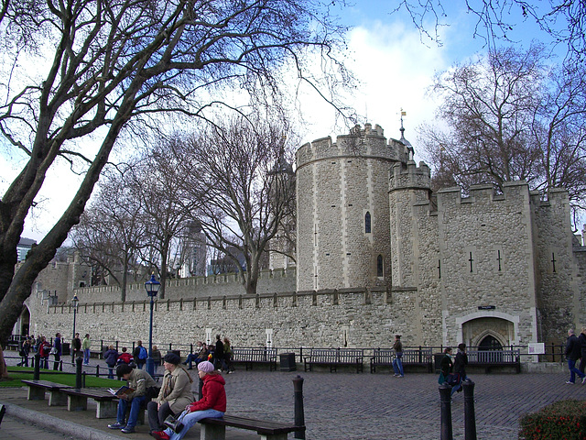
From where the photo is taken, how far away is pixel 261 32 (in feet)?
36.5

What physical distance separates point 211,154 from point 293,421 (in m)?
19.6

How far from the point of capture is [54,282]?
55250 millimetres

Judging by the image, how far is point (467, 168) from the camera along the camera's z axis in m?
27.7

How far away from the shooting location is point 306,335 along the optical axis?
72.9 feet

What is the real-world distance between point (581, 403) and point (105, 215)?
118 ft

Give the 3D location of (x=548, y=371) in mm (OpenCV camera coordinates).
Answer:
(7320, 4350, 16047)

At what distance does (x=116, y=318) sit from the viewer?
109 ft

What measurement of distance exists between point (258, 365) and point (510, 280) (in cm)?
946

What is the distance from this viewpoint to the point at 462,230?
20156 mm

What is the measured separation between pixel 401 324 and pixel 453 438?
42.5 feet

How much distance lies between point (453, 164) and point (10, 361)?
23836mm

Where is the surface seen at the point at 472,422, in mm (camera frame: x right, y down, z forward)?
(1940, 2177, 6027)

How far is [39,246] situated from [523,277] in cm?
1510

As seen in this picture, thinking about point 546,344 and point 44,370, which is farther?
point 546,344

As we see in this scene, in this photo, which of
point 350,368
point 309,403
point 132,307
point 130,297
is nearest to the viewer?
point 309,403

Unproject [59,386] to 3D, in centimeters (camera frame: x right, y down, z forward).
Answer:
(-387, 275, 924)

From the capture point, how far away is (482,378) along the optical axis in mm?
15273

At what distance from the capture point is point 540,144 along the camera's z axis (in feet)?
85.0

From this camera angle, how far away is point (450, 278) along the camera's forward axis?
2006 centimetres

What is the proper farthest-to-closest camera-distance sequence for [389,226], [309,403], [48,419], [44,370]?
[389,226]
[44,370]
[309,403]
[48,419]

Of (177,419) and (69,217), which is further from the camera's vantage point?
(69,217)

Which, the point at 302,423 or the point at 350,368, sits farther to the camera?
the point at 350,368
